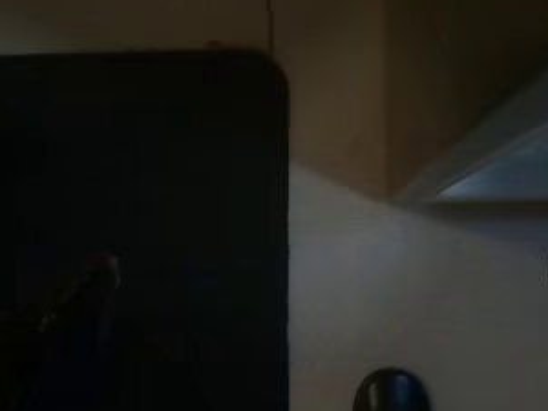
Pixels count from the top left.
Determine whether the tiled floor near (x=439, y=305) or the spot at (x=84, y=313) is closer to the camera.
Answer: The spot at (x=84, y=313)
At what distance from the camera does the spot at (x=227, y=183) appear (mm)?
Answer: 686 mm
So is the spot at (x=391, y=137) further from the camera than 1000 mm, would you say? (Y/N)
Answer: N
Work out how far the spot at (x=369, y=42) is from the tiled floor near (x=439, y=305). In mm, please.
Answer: 254 mm
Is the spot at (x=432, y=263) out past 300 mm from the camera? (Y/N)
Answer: Y
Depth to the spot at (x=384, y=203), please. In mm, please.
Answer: 675 mm
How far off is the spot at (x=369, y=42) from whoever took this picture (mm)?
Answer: 691 mm
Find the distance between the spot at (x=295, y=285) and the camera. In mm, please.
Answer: 674 mm
